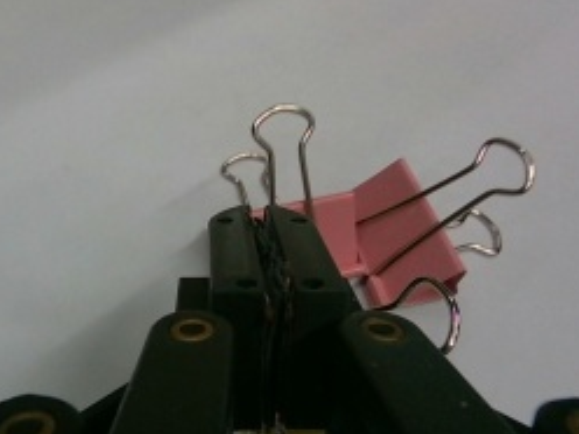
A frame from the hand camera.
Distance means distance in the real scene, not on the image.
Going straight from the spot at <17, 169> to the spot at <5, 409> covers 129 mm.
Along the camera's viewing axis, the spot at <482, 414> is 62 mm out.
The picture puts the spot at <314, 171> at a depth of 187 mm.
The estimated distance from the spot at <482, 414> to the spot at <73, 33> is 205 mm.
From the spot at <377, 45> to the spot at <430, 73> it is 26 mm.
The camera is separated from the spot at <430, 73> by 226 mm.
Of the pair the spot at <5, 409> and the spot at <73, 33>, the one farther out is the spot at <73, 33>.
